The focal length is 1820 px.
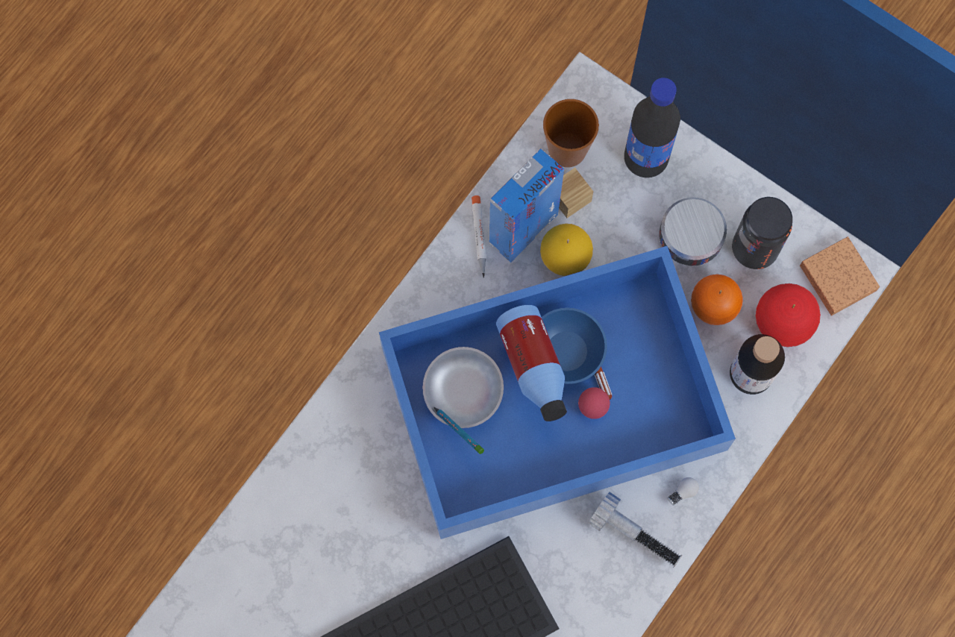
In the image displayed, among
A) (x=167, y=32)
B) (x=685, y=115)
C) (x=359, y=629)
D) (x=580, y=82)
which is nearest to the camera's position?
(x=359, y=629)

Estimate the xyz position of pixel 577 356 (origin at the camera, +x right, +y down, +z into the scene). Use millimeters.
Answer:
(128, 48, 2328)

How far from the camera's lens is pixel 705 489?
2.29 meters

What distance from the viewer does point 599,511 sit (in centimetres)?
224.1

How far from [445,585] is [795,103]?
0.93 m

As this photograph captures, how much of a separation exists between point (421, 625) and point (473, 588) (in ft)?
0.25

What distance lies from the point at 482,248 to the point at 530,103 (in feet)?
3.57

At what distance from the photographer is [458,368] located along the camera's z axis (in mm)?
2304

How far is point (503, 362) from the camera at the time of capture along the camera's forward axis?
2.33m

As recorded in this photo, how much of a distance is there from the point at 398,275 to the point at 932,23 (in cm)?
112.3

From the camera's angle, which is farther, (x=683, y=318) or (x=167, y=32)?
(x=167, y=32)

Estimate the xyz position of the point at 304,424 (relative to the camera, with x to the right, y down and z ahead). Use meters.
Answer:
(-0.221, 0.135, 2.316)

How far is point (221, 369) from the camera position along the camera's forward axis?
3.27 m

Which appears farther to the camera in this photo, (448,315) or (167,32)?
(167,32)

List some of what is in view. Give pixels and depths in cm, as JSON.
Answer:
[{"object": "box", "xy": [839, 276], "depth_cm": 234.5}, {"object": "marker", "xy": [479, 232], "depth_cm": 237.2}]

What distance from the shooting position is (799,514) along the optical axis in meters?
3.20

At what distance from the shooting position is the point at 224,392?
3.26 m

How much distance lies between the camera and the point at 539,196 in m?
2.22
